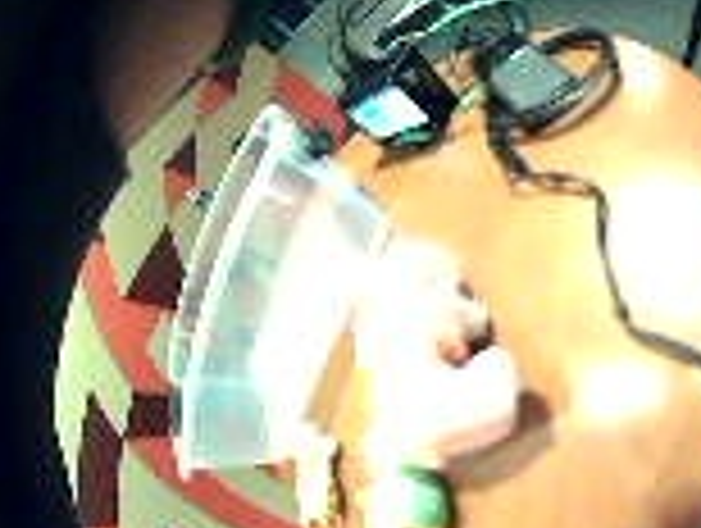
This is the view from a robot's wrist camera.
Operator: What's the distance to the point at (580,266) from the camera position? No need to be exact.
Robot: 24 cm
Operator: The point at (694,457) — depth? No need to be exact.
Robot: 13 cm
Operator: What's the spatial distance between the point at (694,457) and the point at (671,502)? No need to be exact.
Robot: 4 cm
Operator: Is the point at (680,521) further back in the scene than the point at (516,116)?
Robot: No
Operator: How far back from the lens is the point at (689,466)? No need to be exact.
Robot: 13 cm
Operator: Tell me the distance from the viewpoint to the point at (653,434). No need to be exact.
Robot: 16 cm
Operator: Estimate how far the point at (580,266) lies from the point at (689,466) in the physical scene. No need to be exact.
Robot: 17 cm
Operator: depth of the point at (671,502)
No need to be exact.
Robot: 13 cm
